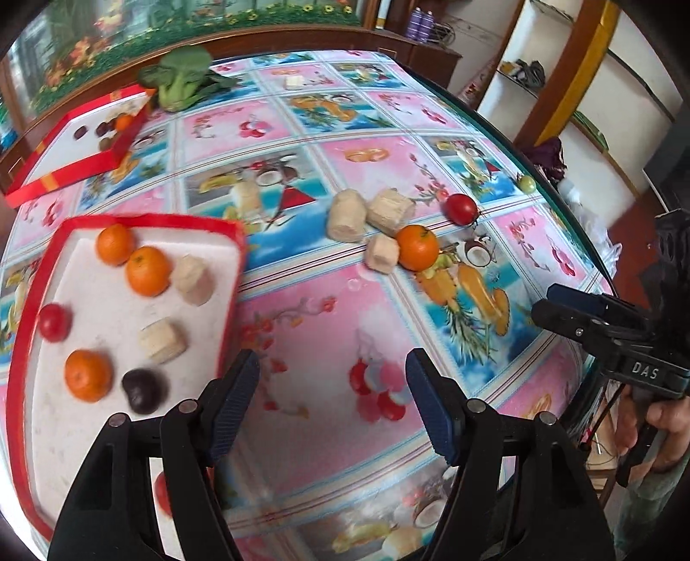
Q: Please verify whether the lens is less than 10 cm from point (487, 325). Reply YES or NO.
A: NO
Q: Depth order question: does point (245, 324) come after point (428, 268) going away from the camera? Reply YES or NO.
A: NO
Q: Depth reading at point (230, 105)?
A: 29.2 cm
